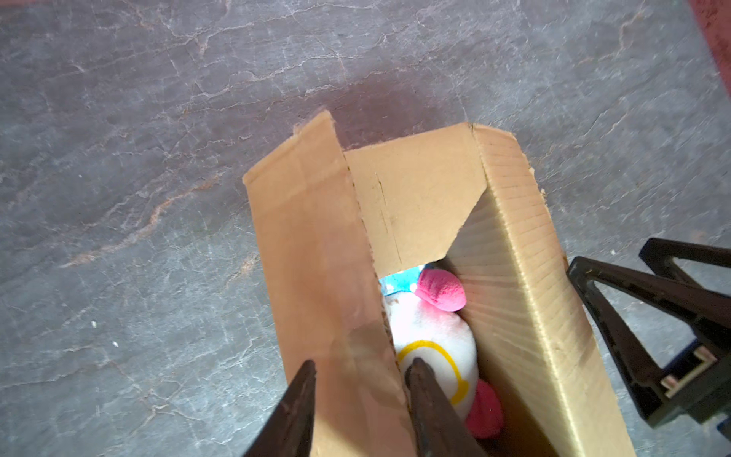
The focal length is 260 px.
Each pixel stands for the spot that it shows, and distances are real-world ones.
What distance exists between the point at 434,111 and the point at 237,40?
26.2 cm

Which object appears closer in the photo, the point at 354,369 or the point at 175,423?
the point at 354,369

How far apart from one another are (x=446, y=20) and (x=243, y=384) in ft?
1.610

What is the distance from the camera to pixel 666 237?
1.104 feet

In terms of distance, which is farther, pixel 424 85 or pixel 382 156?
pixel 424 85

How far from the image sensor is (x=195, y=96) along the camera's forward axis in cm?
30.7

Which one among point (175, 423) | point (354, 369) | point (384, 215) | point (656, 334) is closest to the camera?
point (354, 369)

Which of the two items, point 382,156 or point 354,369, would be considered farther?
point 382,156

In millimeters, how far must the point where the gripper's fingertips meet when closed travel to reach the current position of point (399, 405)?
16

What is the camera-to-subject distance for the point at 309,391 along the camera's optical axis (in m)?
0.082

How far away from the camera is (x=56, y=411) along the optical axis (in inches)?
9.72

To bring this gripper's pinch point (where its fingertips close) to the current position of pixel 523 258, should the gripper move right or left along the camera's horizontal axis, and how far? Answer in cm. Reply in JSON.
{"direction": "right", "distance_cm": 8.9}

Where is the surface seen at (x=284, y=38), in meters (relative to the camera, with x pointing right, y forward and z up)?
(-0.100, 0.330, 0.225)

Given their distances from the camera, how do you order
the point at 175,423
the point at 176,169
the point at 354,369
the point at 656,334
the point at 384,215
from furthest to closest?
the point at 656,334 → the point at 176,169 → the point at 175,423 → the point at 384,215 → the point at 354,369

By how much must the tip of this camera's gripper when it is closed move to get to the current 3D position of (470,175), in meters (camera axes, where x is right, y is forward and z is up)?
(0.061, 0.050, 0.078)

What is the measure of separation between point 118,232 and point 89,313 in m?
0.080

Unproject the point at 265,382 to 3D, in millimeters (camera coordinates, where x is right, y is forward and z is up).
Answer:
(-101, 267, -151)

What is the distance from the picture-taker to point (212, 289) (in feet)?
0.907

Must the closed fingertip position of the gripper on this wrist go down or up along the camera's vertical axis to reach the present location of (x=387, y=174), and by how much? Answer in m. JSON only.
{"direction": "up", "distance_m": 0.077}

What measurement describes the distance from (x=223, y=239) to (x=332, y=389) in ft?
0.759

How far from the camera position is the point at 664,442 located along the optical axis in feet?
0.968

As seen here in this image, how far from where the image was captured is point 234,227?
0.946 feet

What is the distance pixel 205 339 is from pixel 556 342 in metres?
0.302

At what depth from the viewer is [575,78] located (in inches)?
14.24

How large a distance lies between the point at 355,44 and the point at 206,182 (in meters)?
0.248

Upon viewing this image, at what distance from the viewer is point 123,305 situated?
0.266 m

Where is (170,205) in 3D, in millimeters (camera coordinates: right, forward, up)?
(-213, 285, 22)
